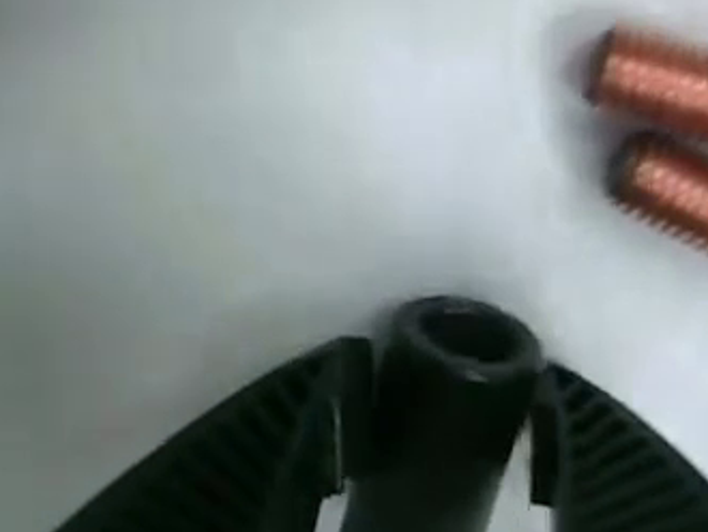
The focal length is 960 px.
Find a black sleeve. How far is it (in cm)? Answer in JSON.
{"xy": [436, 473], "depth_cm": 11.3}
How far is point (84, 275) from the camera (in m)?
0.117
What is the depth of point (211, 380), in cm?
12.1
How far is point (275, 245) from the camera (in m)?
0.114
